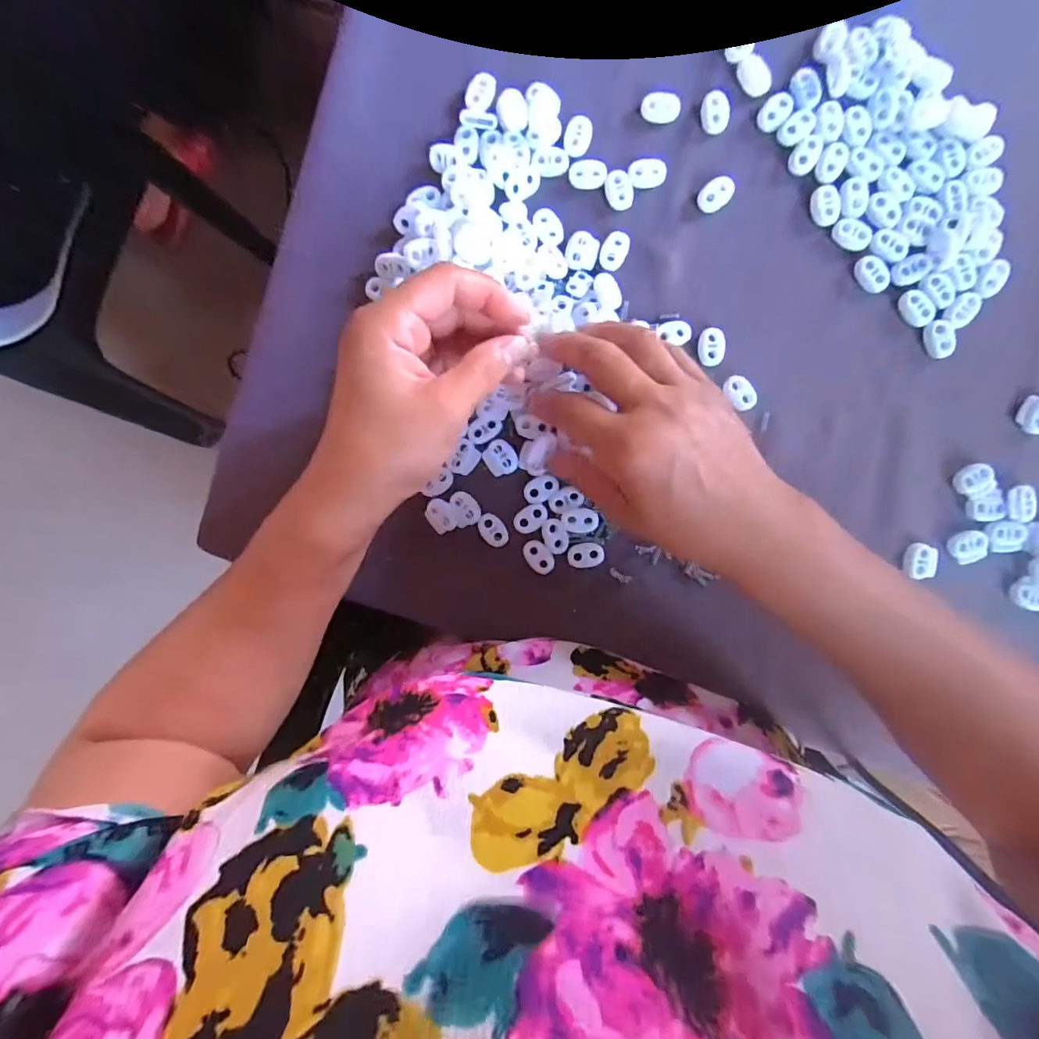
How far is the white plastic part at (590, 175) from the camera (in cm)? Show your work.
Opposite edges: (568, 174), (607, 174)
Physical size ~ 2.4 cm
Size in pixels = 607 - 568 = 39 px
Focal length ~ 490 px
Distance = focal length * physical size / size in pixels = 490 * 2.4 / 39 = 30.2 cm
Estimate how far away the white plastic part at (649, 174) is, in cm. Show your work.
Opposite edges: (627, 172), (667, 172)
Physical size ~ 2.4 cm
Size in pixels = 667 - 627 = 40 px
Distance = focal length * physical size / size in pixels = 490 * 2.4 / 40 = 29.4 cm
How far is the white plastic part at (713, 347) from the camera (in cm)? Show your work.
Opposite edges: (712, 327), (711, 367)
Physical size ~ 2.5 cm
Size in pixels = sqrt((712 - 711)**2 + (367 - 327)**2) = 40 px
Distance = focal length * physical size / size in pixels = 490 * 2.5 / 40 = 30.6 cm
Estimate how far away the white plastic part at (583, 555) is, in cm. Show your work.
Opposite edges: (566, 555), (604, 555)
Physical size ~ 2.4 cm
Size in pixels = 604 - 566 = 38 px
Distance = focal length * physical size / size in pixels = 490 * 2.4 / 38 = 30.9 cm
